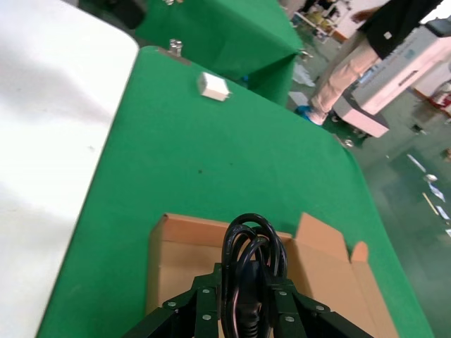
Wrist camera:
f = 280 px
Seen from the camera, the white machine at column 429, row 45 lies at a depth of 92.1 in.
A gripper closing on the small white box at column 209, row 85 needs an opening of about 2.6 in.
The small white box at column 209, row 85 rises 1.0 in from the table.
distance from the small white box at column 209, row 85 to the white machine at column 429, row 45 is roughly 105.5 in
